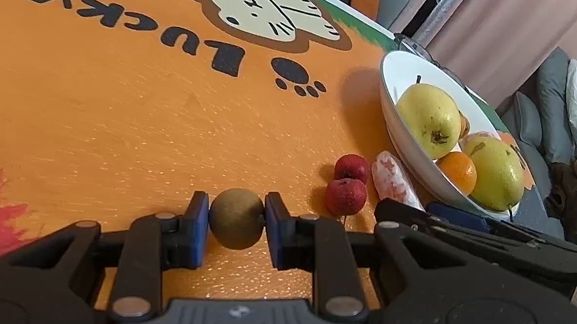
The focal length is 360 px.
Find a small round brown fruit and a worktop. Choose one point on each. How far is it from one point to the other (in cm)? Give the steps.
Small round brown fruit: pixel (237, 219), depth ≈ 13.6 cm
Worktop: pixel (71, 92), depth ≈ 20.0 cm
Difference across the image ≈ 11.2 cm
Depth difference = 20.0 − 13.6 = 6.4 cm
Total distance = √(difference across the image² + depth difference²) = √(11.2² + 6.4²) = 12.9 cm
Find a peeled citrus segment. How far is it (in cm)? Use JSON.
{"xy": [393, 180], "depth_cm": 23.9}
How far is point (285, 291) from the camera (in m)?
0.173
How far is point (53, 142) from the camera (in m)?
0.174
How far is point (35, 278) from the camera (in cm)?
6.2
